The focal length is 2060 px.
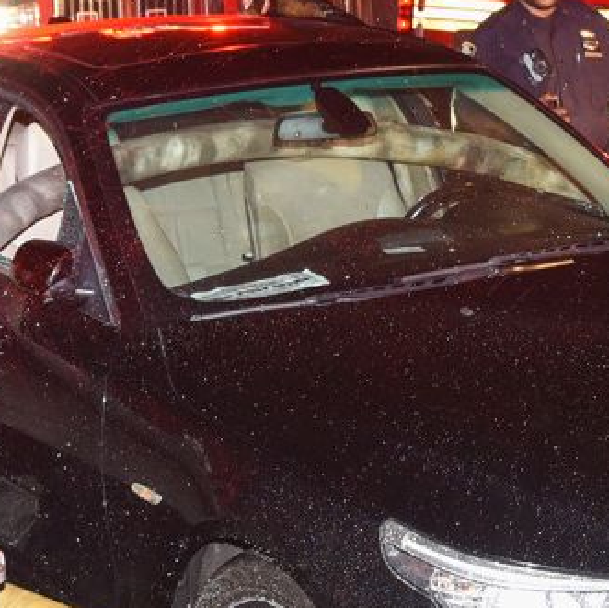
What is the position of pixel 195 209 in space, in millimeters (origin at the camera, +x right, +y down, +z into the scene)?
(-273, -238, 5192)

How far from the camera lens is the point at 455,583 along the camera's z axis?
3647mm

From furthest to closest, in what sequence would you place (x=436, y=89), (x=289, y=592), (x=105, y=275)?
(x=436, y=89)
(x=105, y=275)
(x=289, y=592)

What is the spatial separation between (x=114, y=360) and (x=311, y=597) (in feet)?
3.00

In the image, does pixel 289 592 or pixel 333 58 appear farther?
pixel 333 58

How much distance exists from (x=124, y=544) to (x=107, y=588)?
146 millimetres

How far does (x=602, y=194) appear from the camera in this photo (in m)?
5.46

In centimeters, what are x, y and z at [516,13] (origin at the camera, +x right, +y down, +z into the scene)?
(76, -104, 737)

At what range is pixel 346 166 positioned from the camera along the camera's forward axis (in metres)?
5.40

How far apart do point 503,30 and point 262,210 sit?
7.85ft

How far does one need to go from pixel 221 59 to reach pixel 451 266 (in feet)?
2.81

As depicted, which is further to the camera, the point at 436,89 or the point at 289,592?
the point at 436,89

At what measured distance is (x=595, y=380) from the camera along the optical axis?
4230 millimetres

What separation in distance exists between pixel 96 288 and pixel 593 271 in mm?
1189

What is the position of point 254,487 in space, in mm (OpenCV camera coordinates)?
(-96, 353, 3971)

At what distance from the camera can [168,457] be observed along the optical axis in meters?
4.24

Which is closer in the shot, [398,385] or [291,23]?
[398,385]

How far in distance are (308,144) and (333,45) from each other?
37 centimetres

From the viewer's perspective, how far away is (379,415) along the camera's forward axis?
407 cm

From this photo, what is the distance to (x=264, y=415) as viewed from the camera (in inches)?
162

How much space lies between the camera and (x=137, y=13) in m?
12.7

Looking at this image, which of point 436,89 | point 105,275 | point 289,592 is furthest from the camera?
point 436,89

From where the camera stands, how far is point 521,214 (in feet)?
17.1
